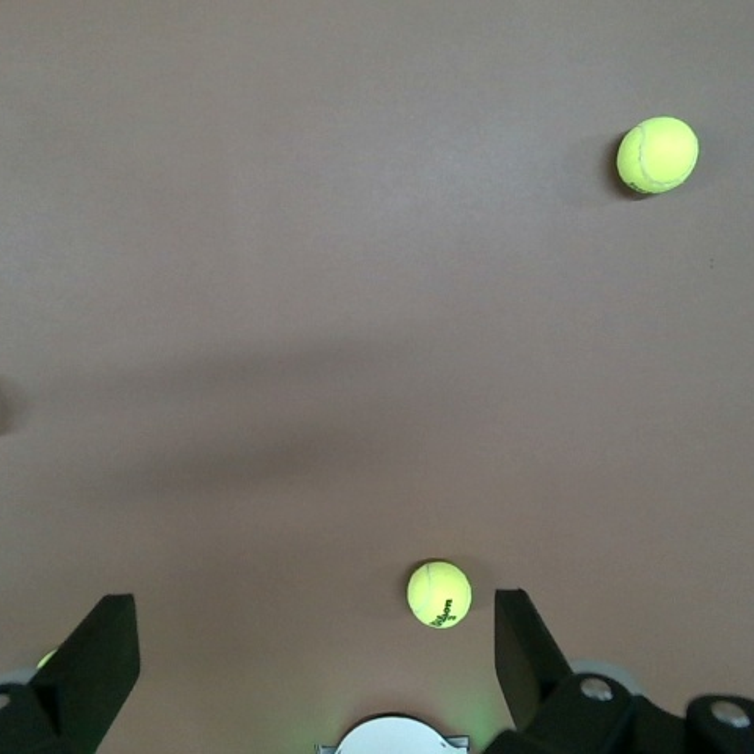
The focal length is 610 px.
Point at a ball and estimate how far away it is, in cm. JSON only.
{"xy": [658, 153], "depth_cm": 53.7}
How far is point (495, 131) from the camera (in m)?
0.590
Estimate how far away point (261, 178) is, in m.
0.607
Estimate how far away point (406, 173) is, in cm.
60.1
